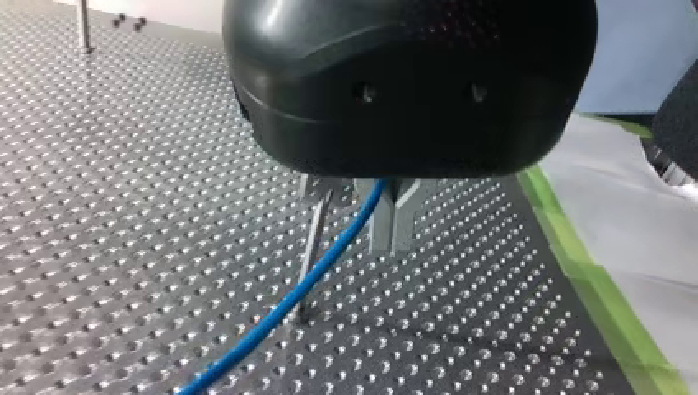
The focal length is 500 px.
For this image, is the camera closer to the point at (x=74, y=120) or not, when compared with the point at (x=575, y=199)?
[A] No
[B] Yes
Answer: B
Say the depth of the point at (x=590, y=376).
[A] 83 millimetres
[B] 177 millimetres
[C] 799 millimetres
[D] 376 millimetres
Answer: D
farther from camera: the point at (x=418, y=246) than the point at (x=550, y=209)?
[A] No
[B] Yes
Answer: A
